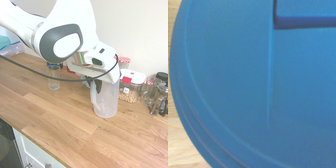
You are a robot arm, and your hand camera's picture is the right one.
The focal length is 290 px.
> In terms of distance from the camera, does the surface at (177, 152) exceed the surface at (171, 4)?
No
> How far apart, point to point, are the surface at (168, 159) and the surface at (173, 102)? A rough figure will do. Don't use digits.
Six centimetres
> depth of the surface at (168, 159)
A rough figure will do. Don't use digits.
Thirty-one centimetres
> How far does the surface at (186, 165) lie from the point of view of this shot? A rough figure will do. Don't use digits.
Thirty-one centimetres
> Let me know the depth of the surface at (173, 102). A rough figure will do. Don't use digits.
Thirty-four centimetres
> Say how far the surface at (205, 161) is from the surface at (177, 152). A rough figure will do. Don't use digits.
Three centimetres
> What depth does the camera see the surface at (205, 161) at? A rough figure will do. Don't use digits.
Thirty-one centimetres
